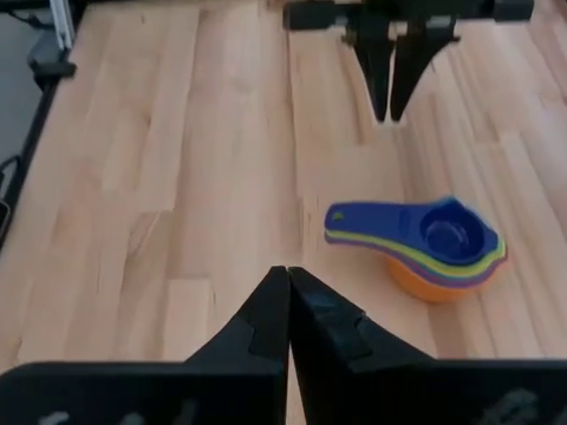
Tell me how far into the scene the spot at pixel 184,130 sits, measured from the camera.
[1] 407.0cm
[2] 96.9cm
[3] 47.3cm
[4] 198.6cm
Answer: 3
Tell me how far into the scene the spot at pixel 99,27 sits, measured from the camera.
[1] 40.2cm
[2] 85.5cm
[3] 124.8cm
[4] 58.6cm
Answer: 4
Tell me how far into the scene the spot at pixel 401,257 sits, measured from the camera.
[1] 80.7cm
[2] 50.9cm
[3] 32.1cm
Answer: 3
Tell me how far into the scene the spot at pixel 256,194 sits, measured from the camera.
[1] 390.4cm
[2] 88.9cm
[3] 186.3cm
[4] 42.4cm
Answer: 4
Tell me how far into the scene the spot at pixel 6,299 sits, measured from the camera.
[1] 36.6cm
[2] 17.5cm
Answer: 1
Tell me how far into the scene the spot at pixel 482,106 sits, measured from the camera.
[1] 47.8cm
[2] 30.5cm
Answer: 1
